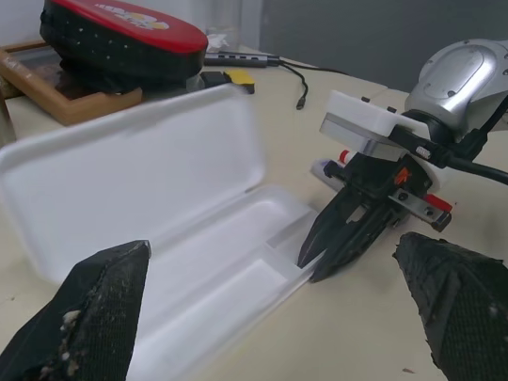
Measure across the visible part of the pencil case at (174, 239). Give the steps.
Actual span ≈ 18.0 cm
Edge pixels: (101, 118), (235, 339)
Span in the image = √((235 − 101)² + (339 − 118)²) = 258 px
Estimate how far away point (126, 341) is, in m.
0.08
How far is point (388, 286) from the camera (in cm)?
27.0
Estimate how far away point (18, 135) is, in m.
0.44
